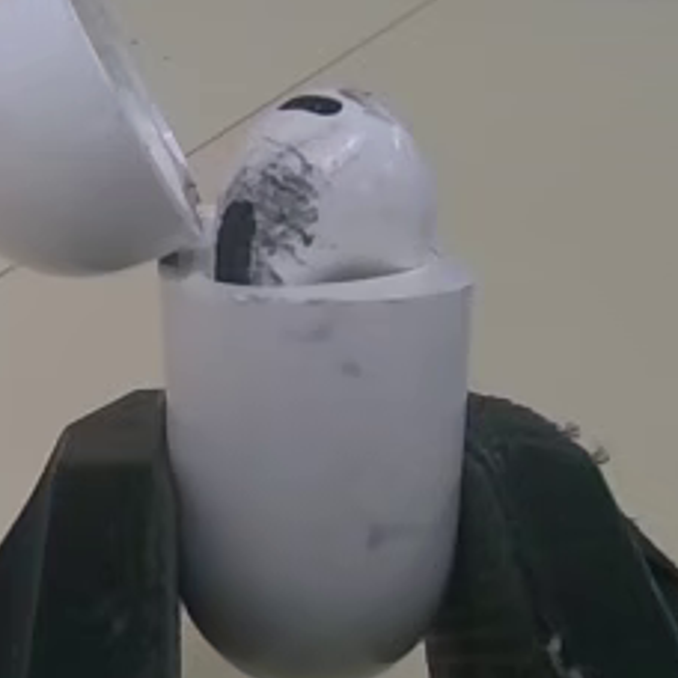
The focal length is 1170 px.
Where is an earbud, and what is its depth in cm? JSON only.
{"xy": [328, 203], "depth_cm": 7.2}
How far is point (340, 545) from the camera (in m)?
0.075
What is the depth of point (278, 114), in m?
0.075
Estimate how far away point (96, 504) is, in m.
0.071
